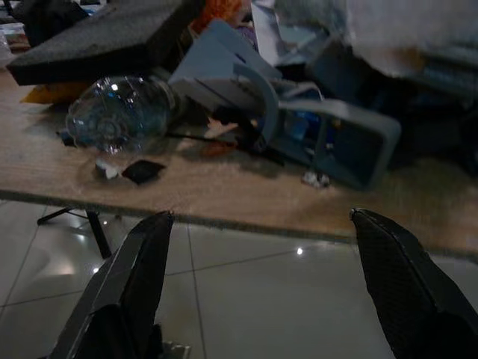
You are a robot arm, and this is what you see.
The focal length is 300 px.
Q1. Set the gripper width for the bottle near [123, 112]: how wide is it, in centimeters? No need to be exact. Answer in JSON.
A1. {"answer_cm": 5}

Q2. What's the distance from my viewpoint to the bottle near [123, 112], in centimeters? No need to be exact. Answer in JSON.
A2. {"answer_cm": 22}

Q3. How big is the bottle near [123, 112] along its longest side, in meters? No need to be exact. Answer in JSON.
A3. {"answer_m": 0.09}

